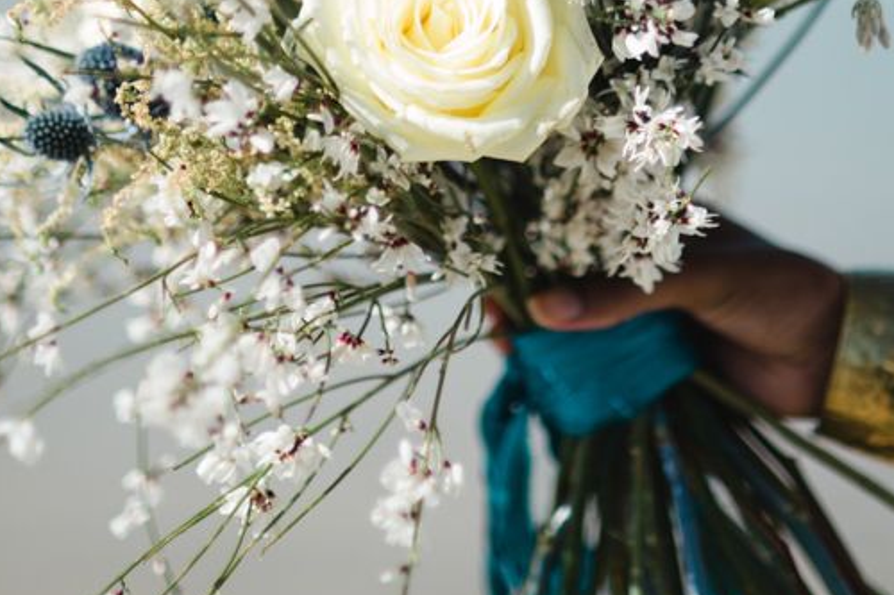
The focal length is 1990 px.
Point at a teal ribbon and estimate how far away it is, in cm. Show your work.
Location: (565, 410)
Edges: (490, 592), (648, 313)
Size in the image = sqrt((648 - 490)**2 + (592 - 313)**2) = 321 px
Actual size ~ 10.1 cm
Depth = focal length * actual size / size in the image = 1990 * 10.1 / 321 = 62.6 cm
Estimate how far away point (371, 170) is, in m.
0.523
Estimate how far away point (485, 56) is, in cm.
49.7
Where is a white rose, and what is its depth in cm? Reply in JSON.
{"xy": [446, 38], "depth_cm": 50.4}
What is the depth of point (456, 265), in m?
0.534
